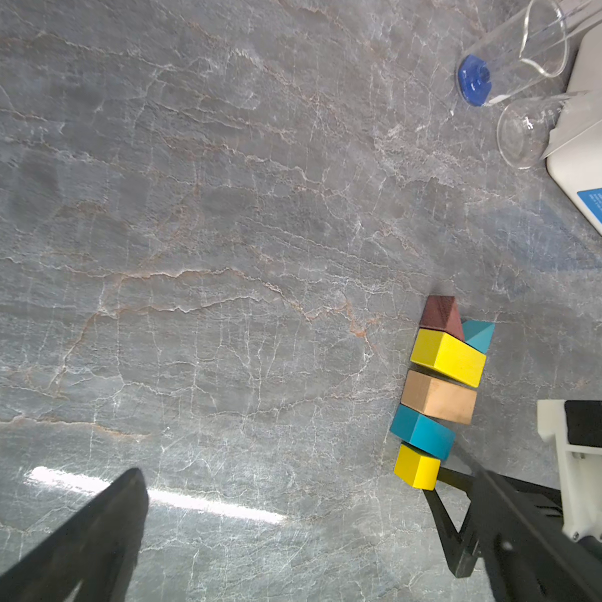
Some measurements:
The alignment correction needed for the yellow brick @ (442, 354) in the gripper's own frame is 11 centimeters to the right and 8 centimeters down.
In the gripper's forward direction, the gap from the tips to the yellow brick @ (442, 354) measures 17 centimeters.
